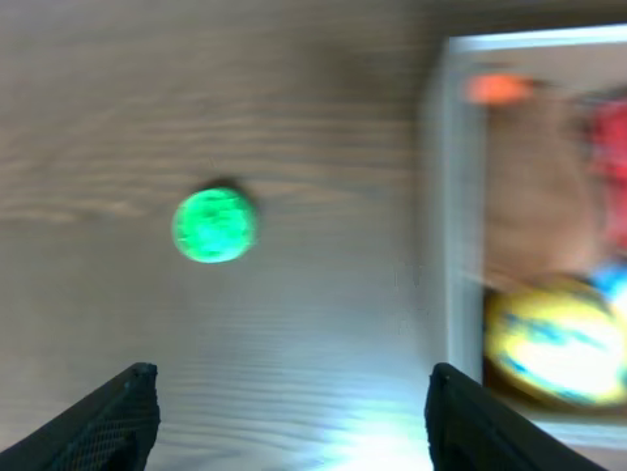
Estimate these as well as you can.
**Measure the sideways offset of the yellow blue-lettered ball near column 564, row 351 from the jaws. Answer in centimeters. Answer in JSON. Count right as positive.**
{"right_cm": 13.6}

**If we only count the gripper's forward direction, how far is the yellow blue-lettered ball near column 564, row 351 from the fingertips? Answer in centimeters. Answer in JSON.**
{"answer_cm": 8.8}

